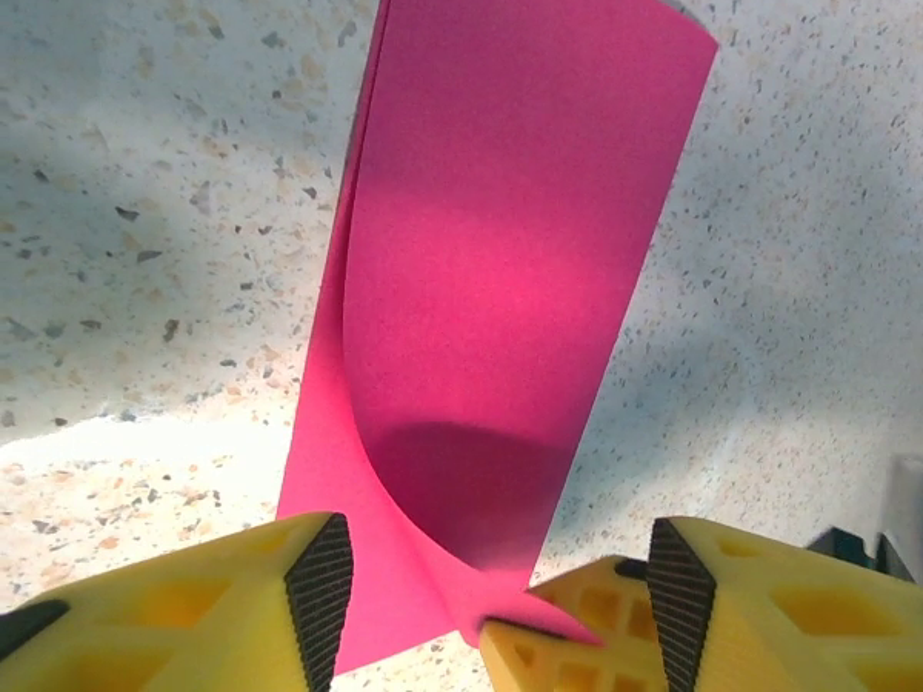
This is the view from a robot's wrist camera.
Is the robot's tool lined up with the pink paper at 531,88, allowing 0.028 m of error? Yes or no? No.
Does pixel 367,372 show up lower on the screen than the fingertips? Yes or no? No.
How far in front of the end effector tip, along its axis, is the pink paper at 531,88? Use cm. 8 cm.
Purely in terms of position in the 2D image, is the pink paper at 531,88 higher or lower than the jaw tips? Higher.
